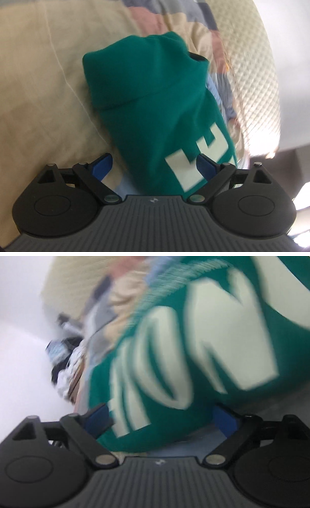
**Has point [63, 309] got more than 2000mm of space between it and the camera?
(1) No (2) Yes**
1

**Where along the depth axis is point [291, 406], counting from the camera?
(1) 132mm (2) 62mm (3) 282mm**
1

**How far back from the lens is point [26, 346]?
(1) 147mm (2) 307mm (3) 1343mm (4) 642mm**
3

